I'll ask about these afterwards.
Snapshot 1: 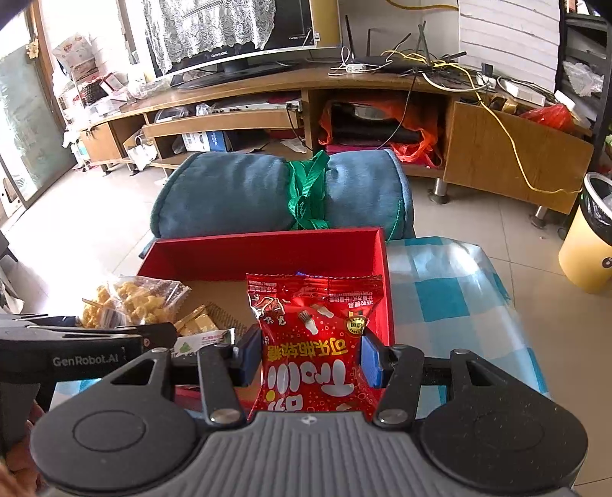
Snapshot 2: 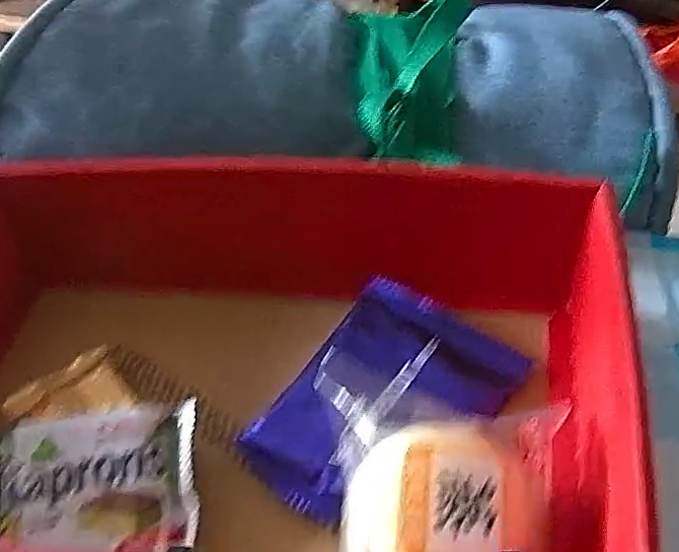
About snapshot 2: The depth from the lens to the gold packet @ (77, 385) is 0.298 metres.
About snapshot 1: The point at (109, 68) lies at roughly 1.072 metres from the camera.
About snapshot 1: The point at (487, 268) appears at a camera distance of 0.302 metres.
